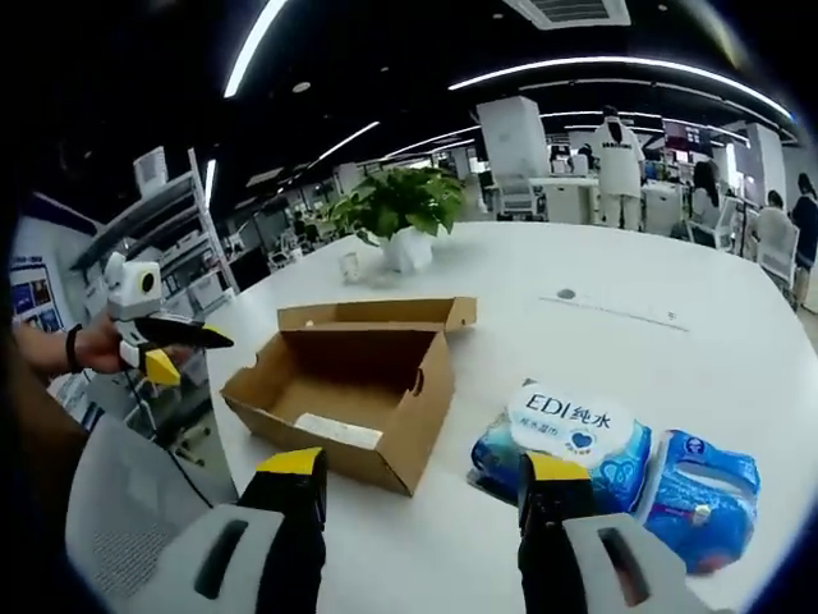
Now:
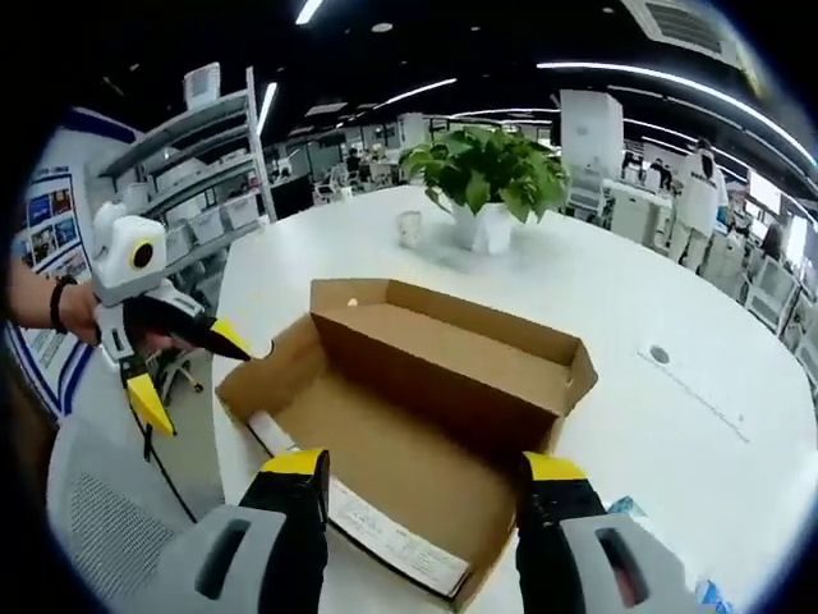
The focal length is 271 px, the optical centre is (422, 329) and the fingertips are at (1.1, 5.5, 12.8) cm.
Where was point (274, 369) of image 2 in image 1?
[261, 375]
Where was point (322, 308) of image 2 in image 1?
[288, 327]
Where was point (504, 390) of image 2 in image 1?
[402, 329]
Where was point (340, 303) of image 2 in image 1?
[300, 325]
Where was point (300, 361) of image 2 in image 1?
[279, 369]
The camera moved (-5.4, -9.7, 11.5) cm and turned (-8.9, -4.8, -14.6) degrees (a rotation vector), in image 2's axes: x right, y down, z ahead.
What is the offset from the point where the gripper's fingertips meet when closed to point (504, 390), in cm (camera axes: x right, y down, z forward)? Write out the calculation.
In image 1: (402, 329)
Lens distortion: small
With the camera's turn undone = (402, 329) rotated by (8.9, 4.8, 14.6) degrees = (430, 285)
Disparity in y = 285 - 390 = -105 px
Pixels from centre = 285 - 329 = -44 px
Depth = (focal length · move down - pixels from centre · move ahead) / disparity = (271 · (-9.7) - (-44) · 11.5) / (-105) = (-2628.7 - (-506)) / (-105) = -2122.7 / (-105) = 20.2 cm
Right of the camera ≈ 6.4 cm
Down from the camera ≈ 4.8 cm
Offset = (right, down, depth) - fingertips = (6.4, 4.8, 20.2) - (1.1, 5.5, 12.8) = (5.3, -0.7, 7.4) cm
Between the fingers? no
